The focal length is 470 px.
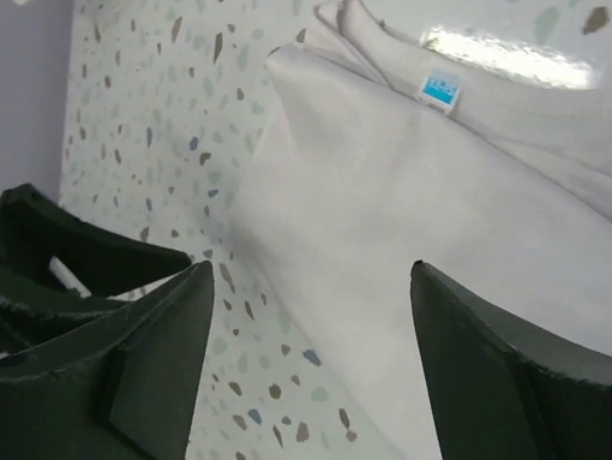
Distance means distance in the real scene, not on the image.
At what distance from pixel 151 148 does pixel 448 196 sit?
34.8 centimetres

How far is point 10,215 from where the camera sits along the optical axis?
0.281 m

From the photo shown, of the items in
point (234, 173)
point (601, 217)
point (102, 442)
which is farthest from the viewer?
point (234, 173)

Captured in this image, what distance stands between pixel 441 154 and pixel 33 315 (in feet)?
0.759

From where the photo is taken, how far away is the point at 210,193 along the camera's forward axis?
428 mm

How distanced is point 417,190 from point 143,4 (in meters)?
0.378

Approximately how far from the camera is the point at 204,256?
0.448 m

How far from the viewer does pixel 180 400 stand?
0.114 meters

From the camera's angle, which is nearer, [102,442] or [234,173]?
[102,442]

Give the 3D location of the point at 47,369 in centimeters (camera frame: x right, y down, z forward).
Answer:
(-3.6, 1.9, 6.7)

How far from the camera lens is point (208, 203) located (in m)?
0.433

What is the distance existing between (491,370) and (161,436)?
68 mm

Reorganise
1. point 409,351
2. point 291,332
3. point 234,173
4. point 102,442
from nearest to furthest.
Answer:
point 102,442
point 409,351
point 291,332
point 234,173

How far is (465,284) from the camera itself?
257mm

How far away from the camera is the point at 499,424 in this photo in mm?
79

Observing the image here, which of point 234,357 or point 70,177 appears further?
point 70,177

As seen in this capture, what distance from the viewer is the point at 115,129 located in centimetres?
56.1

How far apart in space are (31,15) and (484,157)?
2.105 feet

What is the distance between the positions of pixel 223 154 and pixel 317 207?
0.391 feet

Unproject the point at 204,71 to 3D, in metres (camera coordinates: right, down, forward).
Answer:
(-0.090, -0.140, 0.415)

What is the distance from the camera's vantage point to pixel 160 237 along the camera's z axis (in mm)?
506

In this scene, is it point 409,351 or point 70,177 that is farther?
point 70,177

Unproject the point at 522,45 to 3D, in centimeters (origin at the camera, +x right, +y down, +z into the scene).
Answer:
(10.4, -8.9, 22.1)
